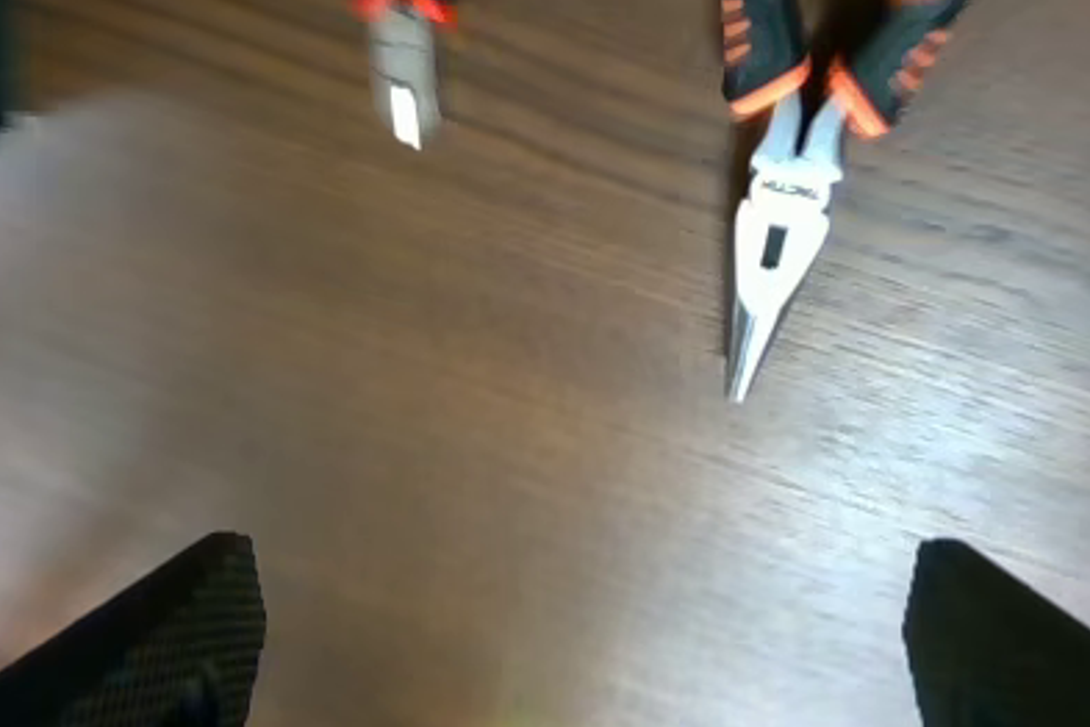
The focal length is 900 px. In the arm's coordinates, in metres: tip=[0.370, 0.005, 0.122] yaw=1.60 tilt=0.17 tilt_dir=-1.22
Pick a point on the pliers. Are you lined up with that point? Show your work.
Pliers: pixel (872, 76)
Spot straight below the gripper: (674, 153)
Offset right in the picture ≈ 0.038 m
Offset up in the picture ≈ 0.026 m
Picture right, in the arm's axes = (cos(yaw), sin(yaw)) = (cos(1.60), sin(1.60)) = (-0.029, 1.000)
Picture up, in the arm's axes = (-sin(yaw), cos(yaw)) = (-1.000, -0.029)
Move = offset right × picture right + offset up × picture up = 0.038 × (-0.029, 1.000) + 0.026 × (-1.000, -0.029) = (-0.027, 0.037) m
Goal = tip + move = (0.370, 0.005) + (-0.027, 0.037) = (0.343, 0.042) m
Distance to move = √((-0.027)² + 0.037²) = 0.046 m
Lined up (within 0.02 m)? 0.046 ≥ 0.02, so no
